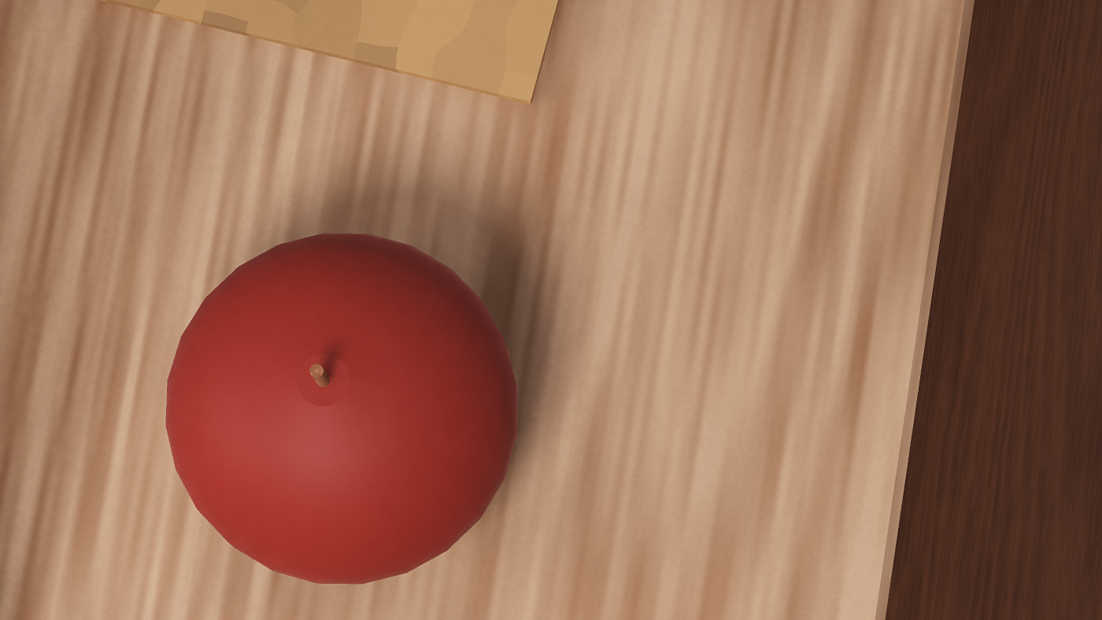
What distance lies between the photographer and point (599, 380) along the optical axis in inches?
29.33

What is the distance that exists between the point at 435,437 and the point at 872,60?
13.2 centimetres

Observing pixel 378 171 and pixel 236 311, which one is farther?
pixel 378 171

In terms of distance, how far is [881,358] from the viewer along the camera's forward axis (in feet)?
2.436

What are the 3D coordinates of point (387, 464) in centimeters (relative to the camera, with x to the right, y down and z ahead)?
(-3.0, 2.9, 68.6)

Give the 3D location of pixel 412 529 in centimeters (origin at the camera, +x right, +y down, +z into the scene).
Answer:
(-2.6, 4.1, 69.5)

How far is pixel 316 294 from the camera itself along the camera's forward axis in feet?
2.268

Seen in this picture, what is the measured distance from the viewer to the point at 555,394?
74.5 cm

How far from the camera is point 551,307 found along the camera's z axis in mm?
748

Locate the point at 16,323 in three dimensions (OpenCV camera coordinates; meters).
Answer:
(-0.108, 0.003, 0.754)

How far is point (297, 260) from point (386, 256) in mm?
17

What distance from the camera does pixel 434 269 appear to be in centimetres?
70.5

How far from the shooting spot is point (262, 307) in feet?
2.272

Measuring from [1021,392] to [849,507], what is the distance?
96.5 centimetres

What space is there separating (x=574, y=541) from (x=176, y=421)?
0.088 metres

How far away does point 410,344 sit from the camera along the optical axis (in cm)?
68.9

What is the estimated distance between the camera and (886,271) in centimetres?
74.6

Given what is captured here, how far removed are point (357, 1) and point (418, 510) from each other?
122 mm

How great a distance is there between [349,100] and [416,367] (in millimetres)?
91
